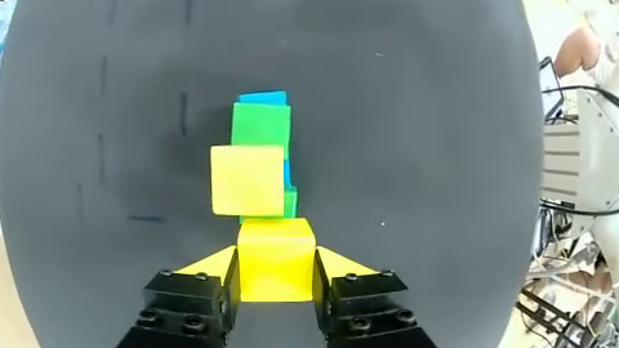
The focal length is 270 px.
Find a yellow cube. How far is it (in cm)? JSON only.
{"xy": [246, 173], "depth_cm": 11.5}
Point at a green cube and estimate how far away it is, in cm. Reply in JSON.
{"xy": [258, 125], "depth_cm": 14.5}
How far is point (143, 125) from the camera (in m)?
0.20
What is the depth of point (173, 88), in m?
0.20
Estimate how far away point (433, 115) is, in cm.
20.0
